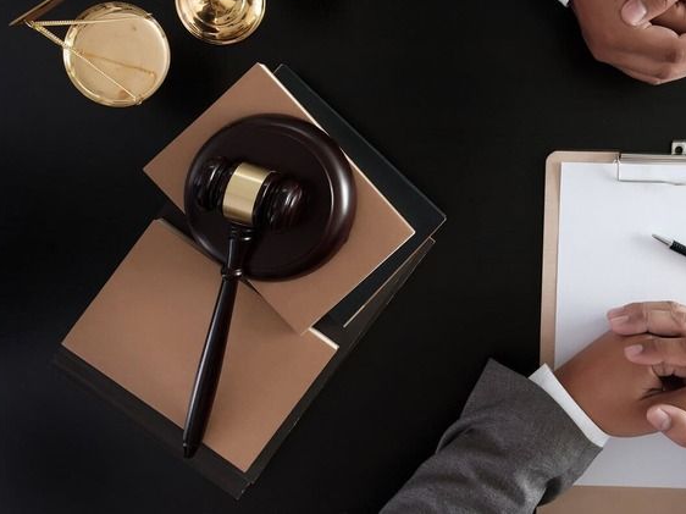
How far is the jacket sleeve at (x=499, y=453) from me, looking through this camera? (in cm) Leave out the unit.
73.3
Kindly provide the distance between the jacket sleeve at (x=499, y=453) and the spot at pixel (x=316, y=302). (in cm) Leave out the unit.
21.1
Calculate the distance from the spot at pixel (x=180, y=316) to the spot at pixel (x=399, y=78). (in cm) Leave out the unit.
28.4
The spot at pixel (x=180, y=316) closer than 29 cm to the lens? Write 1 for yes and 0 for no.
0
